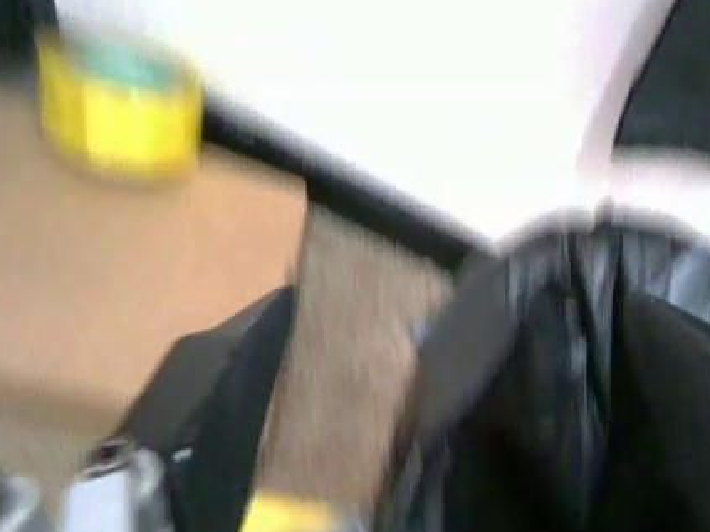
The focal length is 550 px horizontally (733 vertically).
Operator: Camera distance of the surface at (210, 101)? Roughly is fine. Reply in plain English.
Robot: In this image, the depth of the surface at (210, 101) is roughly 20 in.
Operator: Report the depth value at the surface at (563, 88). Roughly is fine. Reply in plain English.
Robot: From the lens, the surface at (563, 88) is about 16 in away.
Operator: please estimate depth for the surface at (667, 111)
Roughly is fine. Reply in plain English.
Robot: Along the camera's viewing axis, the surface at (667, 111) is 13 in out.
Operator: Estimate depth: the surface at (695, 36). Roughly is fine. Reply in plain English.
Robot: From the viewpoint of this photo, the surface at (695, 36) is 12 in away.
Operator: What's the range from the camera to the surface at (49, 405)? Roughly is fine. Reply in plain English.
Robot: Seen from the camera, the surface at (49, 405) lies at a depth of 15 in.
